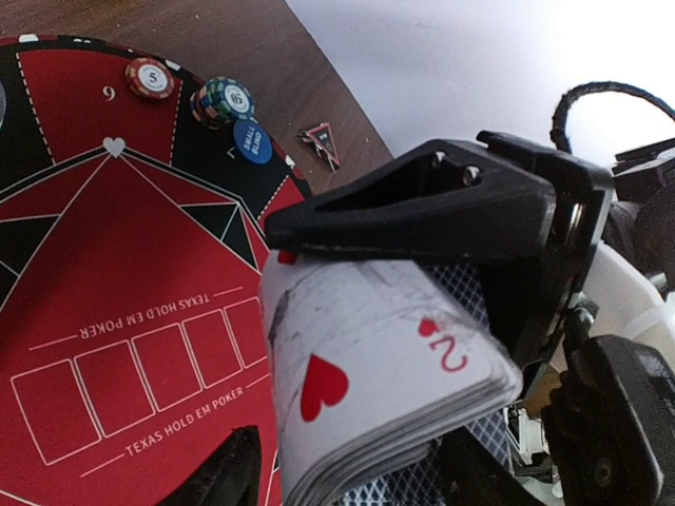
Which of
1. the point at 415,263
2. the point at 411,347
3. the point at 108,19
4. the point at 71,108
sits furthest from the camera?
the point at 108,19

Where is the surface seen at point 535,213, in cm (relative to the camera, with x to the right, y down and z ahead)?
(4.9, -1.3, 8.4)

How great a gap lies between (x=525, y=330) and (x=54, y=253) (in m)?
0.219

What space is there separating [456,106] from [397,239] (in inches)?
23.81

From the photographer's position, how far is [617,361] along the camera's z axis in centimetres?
6.4

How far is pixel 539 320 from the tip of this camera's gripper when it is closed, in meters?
0.072

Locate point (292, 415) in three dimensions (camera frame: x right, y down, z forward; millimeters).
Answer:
(-11, 31, 67)

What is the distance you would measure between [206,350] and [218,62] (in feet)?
0.886

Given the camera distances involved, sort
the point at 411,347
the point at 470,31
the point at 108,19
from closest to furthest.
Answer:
1. the point at 411,347
2. the point at 108,19
3. the point at 470,31

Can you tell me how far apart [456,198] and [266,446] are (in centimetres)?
22.1

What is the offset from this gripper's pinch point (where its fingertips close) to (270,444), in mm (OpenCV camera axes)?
(-57, 79, 139)

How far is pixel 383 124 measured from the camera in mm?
628

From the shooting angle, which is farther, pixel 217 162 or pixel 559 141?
pixel 217 162

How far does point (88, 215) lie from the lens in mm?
166

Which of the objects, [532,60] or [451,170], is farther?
[532,60]

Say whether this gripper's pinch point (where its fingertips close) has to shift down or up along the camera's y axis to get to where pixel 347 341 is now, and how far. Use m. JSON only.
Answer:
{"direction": "up", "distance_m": 0.037}

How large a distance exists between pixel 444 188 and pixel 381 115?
1.826 ft

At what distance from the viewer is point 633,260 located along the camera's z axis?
0.397ft

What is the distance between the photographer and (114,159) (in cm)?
18.7

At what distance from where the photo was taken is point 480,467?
0.220 feet

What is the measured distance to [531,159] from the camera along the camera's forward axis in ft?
0.343

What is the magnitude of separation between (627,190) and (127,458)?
32.2 cm

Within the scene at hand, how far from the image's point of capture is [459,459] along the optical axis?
76mm

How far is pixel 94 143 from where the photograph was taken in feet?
0.576

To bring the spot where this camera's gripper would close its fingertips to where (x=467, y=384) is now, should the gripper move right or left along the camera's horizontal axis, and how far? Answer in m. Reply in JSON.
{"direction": "right", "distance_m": 0.020}

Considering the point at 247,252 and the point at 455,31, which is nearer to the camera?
the point at 247,252

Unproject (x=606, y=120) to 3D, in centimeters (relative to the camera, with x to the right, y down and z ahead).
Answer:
(51.7, -28.6, 54.0)
